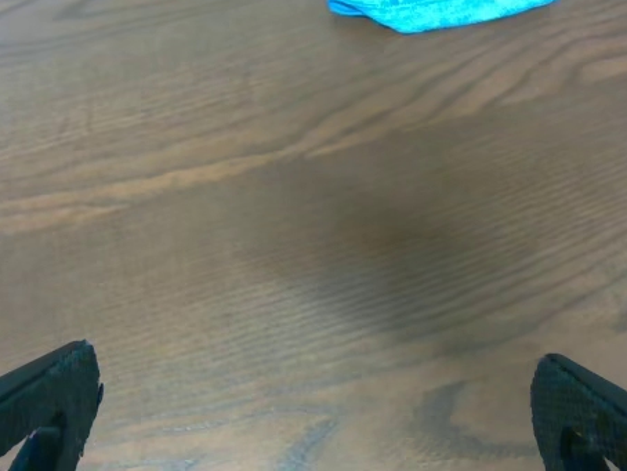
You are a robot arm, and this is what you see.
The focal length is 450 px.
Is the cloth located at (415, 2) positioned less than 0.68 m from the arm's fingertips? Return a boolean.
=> True
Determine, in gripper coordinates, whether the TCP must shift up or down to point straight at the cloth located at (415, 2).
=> Up
